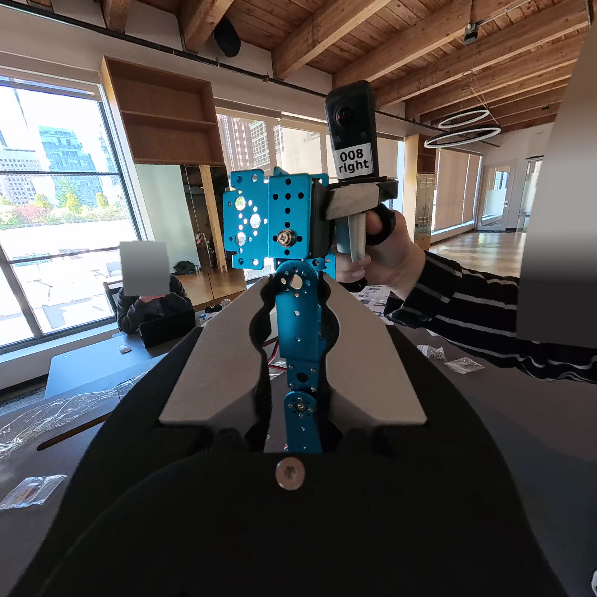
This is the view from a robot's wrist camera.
[request] What's the z-distance of point (351, 149) from the camera?
[reply] 258 millimeters
[request] Along the viewing direction, how far away is point (104, 574)?
[reply] 39 millimeters
[request] Verify: point (308, 497) has smaller depth from the camera than point (579, 577).
[reply] Yes
